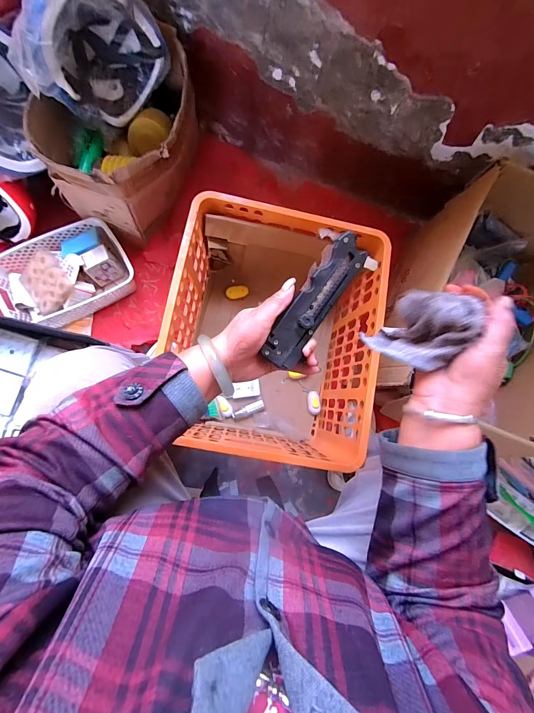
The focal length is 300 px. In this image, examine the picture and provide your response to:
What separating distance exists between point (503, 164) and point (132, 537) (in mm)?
888

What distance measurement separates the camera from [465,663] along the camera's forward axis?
0.734 ft

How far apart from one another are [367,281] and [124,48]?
2.304ft

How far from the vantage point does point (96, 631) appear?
16.8 cm

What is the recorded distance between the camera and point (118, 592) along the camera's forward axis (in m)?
0.19

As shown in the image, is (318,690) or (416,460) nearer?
(318,690)

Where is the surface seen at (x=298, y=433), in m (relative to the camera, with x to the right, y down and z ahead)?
(0.084, 0.203, 0.798)

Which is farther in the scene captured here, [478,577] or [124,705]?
[478,577]

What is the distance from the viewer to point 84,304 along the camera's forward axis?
74.1 centimetres

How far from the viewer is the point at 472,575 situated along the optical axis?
275 mm

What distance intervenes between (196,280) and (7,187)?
0.45m

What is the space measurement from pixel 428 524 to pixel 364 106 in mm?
823

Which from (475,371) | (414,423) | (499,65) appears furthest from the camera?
(499,65)

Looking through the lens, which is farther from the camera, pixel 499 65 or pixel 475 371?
pixel 499 65

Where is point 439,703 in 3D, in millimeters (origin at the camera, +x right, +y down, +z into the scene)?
(112, 225, 196)

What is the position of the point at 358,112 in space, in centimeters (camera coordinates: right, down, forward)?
(21.1, -56.0, 69.5)

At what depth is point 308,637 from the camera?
0.20 meters

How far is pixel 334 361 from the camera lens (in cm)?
76.0

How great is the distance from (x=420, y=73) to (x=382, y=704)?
89.5 cm

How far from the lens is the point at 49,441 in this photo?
25.6 centimetres

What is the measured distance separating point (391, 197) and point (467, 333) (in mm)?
784

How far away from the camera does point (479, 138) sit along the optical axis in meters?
0.68

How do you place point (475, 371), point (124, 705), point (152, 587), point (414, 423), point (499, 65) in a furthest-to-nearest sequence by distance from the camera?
point (499, 65) > point (414, 423) > point (475, 371) > point (152, 587) > point (124, 705)
